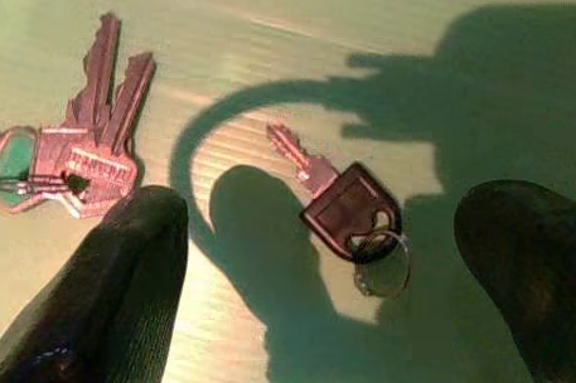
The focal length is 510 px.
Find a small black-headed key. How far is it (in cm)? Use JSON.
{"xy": [345, 209], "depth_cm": 13.4}
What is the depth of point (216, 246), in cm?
13.8
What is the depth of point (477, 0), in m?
0.133
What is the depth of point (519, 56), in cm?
13.2
